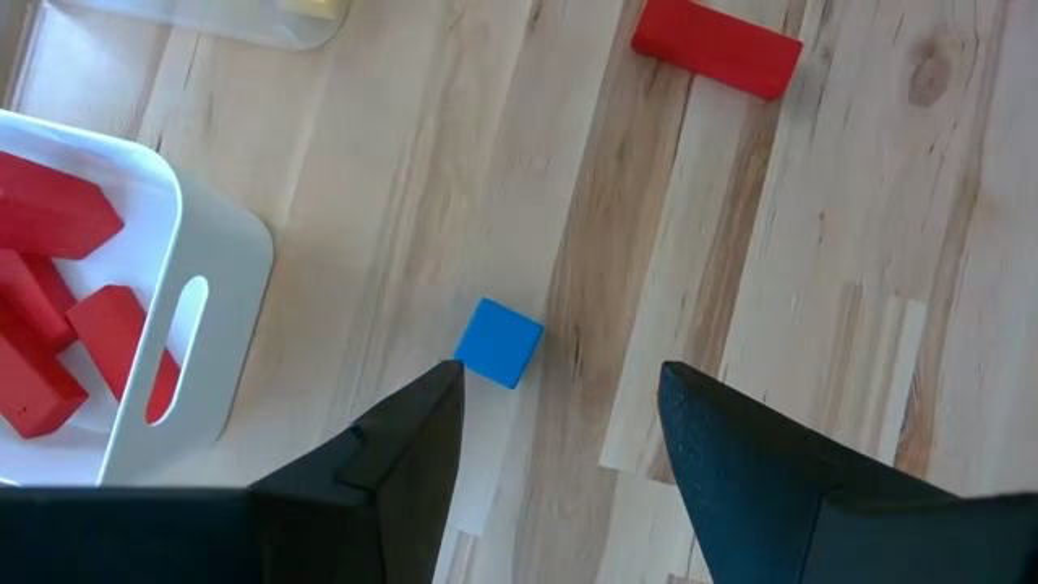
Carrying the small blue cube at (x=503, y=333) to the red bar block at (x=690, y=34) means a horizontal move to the right in the frame.
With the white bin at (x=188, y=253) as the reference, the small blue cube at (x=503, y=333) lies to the right in the picture.
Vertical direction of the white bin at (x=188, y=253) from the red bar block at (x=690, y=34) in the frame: down
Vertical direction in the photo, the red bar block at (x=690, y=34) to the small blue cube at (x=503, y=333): down.
